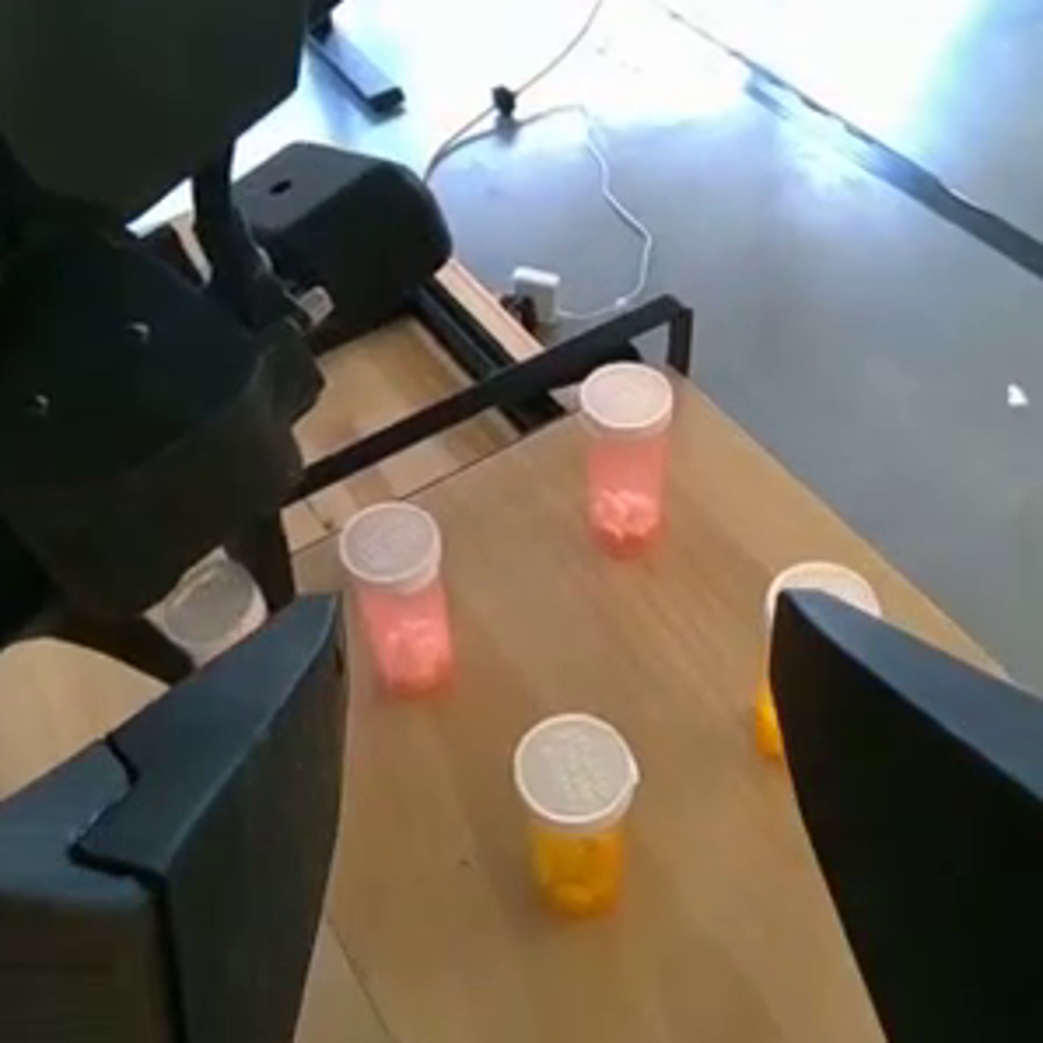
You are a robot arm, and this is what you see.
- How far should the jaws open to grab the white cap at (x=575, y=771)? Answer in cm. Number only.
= 2.7
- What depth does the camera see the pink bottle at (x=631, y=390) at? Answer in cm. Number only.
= 32.6
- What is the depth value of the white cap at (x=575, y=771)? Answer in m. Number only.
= 0.249
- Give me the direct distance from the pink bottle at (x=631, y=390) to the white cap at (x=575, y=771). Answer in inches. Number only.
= 4.7
